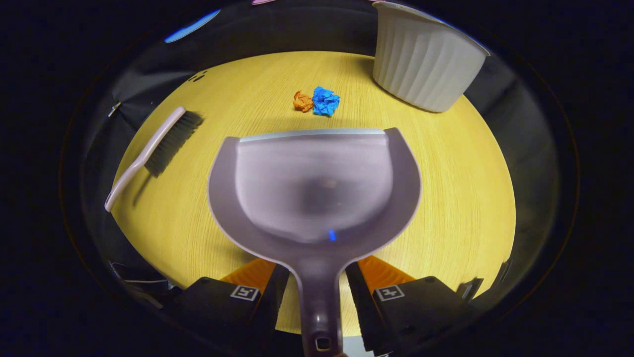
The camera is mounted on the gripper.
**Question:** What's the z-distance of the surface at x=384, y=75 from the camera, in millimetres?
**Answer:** 215 millimetres

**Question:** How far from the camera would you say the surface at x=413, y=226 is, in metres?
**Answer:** 0.149 metres

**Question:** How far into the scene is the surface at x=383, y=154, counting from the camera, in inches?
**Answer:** 6.6 inches

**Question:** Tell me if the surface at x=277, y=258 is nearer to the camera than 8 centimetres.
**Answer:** no

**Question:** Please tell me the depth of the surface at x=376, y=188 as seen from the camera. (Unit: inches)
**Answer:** 6.2 inches

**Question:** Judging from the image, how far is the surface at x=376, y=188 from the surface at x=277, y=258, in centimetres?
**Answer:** 12.2 centimetres

